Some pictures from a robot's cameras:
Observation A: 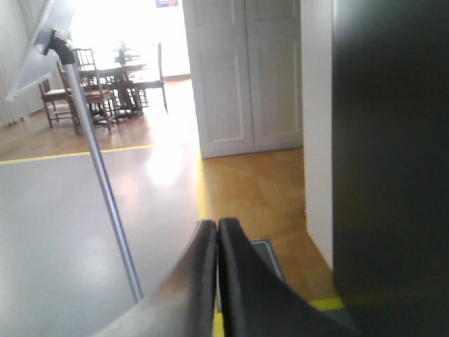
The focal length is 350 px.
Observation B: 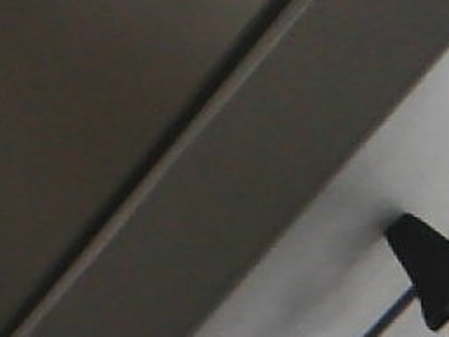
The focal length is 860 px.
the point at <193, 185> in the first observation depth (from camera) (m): 2.44
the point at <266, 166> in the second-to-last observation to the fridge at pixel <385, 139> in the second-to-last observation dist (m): 1.76
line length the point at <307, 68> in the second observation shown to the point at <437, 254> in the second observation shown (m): 0.31
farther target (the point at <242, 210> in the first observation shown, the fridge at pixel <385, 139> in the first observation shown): point at <242, 210> in the first observation shown
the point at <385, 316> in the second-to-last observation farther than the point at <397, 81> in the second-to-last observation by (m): 0.19
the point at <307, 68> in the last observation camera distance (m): 0.25
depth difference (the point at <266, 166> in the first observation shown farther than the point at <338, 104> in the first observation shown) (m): 1.50
